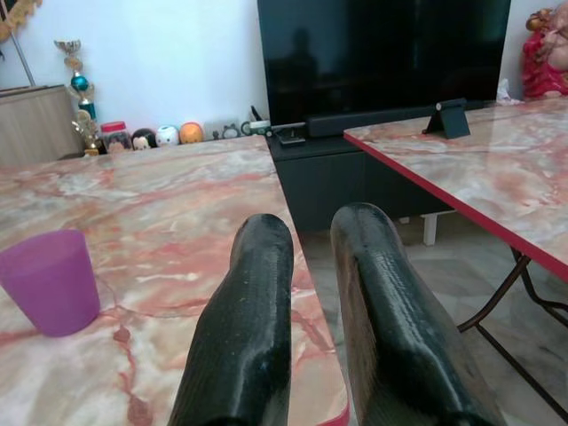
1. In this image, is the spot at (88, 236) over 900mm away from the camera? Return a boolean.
false
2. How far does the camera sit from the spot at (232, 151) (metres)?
It's roughly 0.845m from the lens.
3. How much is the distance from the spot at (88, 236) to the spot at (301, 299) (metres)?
Somewhere around 0.338m.
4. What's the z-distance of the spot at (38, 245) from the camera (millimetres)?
The spot at (38, 245) sits about 311mm away.
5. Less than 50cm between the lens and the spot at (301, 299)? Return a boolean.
true
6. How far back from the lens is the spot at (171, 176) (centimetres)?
71.6cm from the camera.
